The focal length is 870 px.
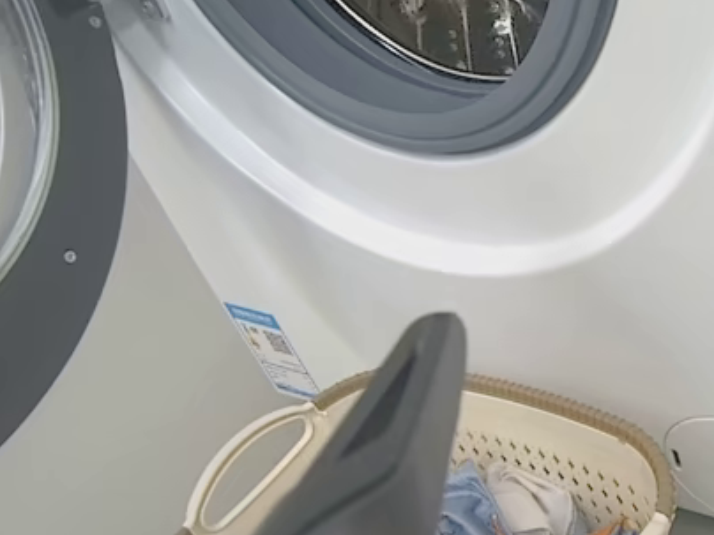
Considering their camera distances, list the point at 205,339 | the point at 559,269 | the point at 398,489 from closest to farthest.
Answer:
the point at 398,489, the point at 559,269, the point at 205,339

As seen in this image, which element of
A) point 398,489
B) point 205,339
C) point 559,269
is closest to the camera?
point 398,489

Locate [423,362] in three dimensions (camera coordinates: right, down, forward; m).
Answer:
(0.007, 0.011, 0.098)

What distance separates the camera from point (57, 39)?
0.61m

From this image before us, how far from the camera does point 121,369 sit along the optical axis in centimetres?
107.8

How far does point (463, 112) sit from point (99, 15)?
0.26 meters

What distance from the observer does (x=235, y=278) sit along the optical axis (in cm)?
78.1

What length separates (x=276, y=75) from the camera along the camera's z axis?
604 millimetres

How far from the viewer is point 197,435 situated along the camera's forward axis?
92.0 cm

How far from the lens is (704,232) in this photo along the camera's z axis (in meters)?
0.42

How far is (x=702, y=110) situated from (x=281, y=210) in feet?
1.17

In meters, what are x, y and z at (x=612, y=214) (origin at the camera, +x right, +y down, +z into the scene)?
(0.140, -0.030, 0.474)

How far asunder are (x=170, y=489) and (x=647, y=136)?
1.985 feet

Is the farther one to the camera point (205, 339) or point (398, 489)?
point (205, 339)

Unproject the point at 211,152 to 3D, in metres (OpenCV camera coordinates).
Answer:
(-0.100, -0.083, 0.679)

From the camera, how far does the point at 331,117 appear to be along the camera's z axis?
0.59 meters

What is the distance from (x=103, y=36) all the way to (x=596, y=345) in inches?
14.87

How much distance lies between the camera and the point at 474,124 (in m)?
0.51

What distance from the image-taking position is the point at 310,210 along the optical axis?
0.65 metres

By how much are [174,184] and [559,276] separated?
349 millimetres

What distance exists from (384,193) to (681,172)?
243 mm
